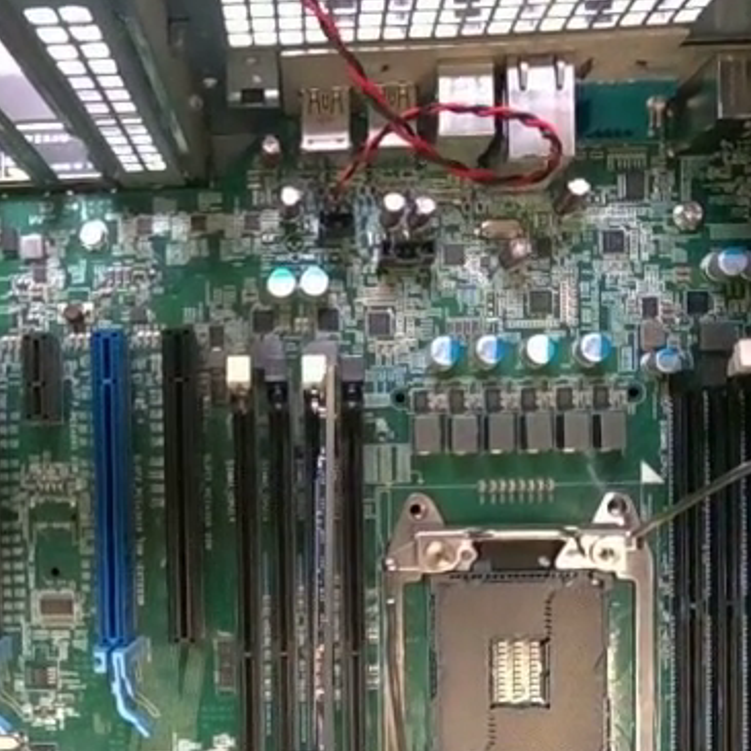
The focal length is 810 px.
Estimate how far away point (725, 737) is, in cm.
22.6
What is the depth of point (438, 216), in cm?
23.2
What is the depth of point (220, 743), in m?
0.24
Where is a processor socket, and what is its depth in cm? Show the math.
Pixel: (507, 659)
Edge pixels: (382, 676), (655, 676)
Apparent size = 655 − 382 = 273 px
Actual size ≈ 7.8 cm
Distance from the camera = focal length × actual size ÷ apparent size = 810 × 7.8 ÷ 273 = 23.1 cm
